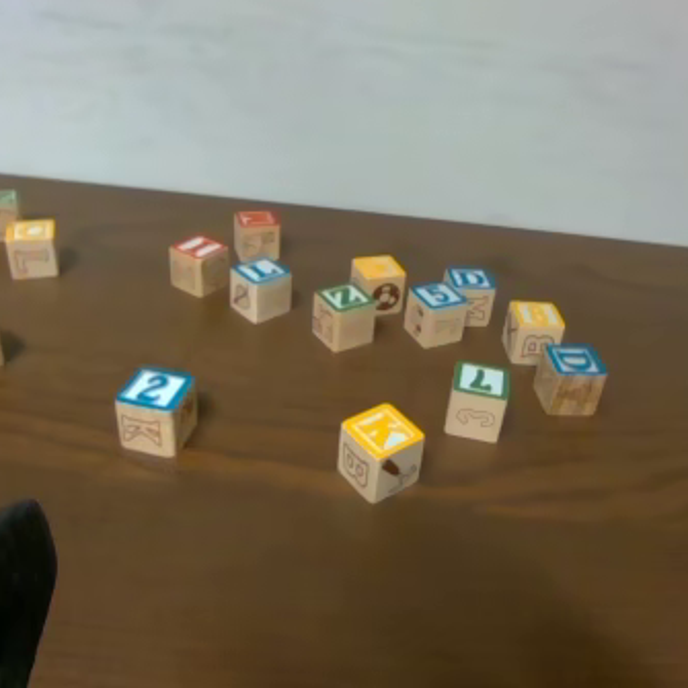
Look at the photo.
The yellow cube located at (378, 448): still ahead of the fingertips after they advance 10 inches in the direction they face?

no

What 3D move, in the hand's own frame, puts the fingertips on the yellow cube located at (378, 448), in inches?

left 0.1 inches, down 4.5 inches, forward 7.3 inches

